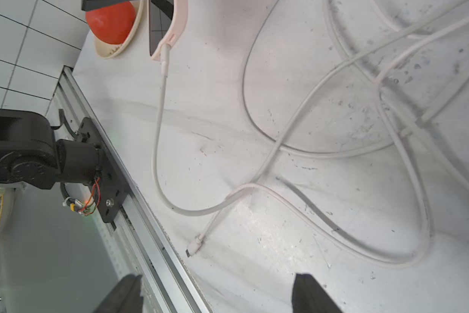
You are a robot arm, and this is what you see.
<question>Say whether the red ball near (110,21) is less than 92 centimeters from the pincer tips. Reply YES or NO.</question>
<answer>YES</answer>
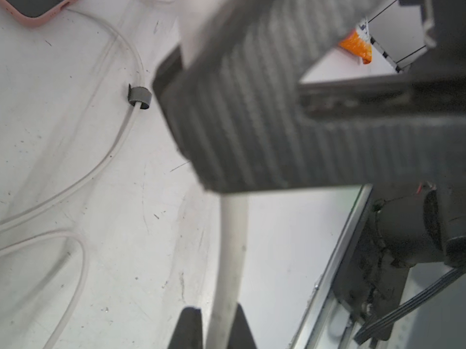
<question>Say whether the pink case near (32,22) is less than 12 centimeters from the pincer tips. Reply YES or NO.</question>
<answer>NO</answer>
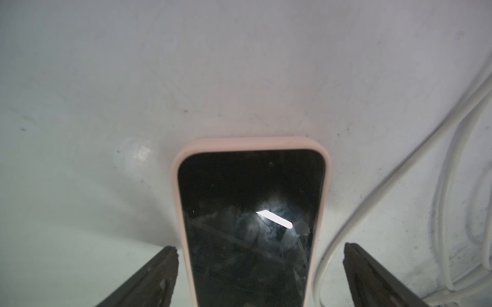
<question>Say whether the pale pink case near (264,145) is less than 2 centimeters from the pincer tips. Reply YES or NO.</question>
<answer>NO</answer>
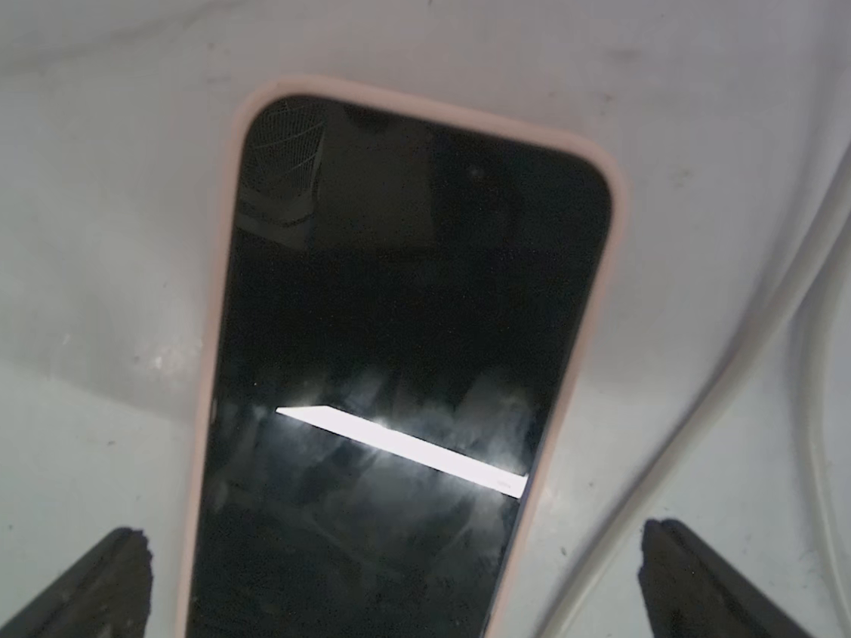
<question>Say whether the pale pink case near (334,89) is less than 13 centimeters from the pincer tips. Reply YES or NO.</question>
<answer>YES</answer>
